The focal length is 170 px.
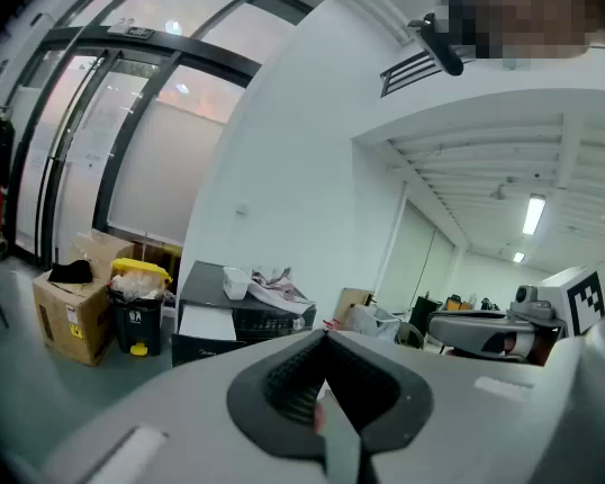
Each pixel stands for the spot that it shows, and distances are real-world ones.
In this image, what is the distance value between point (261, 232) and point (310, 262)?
1.949 ft

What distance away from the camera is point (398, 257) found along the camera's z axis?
2.607m

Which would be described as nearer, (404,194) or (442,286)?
(404,194)

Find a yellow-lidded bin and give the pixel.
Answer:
(140, 304)

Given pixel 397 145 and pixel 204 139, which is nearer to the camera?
pixel 204 139

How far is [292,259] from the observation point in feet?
5.427

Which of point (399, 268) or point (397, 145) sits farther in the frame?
point (399, 268)

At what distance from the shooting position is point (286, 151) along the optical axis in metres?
1.446

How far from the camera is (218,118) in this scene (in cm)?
141.7

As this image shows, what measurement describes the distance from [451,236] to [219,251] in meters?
5.054

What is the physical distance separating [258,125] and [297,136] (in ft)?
1.207

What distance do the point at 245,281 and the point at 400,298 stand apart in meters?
3.256

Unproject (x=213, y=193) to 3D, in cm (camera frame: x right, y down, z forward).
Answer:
(-70.9, -38.7, 127.2)

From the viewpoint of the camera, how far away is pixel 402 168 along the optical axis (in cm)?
191.0

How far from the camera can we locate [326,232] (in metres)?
1.761

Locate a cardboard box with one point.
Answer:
(74, 310)

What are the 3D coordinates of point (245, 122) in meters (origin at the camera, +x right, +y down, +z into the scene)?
(-0.496, -1.001, 1.260)

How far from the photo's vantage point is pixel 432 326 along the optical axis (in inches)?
5.08

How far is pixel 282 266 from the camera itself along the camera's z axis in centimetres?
162.2
